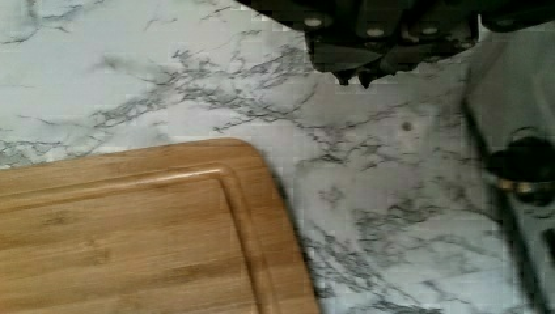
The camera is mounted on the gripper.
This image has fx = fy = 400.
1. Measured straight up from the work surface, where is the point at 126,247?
Its height is 1.9 cm.
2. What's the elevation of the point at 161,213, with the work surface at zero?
It's 1.9 cm up.
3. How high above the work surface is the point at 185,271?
Its height is 1.9 cm.
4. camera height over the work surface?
The camera is at 20.6 cm.
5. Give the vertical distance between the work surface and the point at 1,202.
It's 2.0 cm up.
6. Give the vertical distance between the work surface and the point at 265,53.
Its height is 0.0 cm.
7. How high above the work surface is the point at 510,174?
It's 5.4 cm up.
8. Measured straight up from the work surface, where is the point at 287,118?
It's 0.0 cm up.
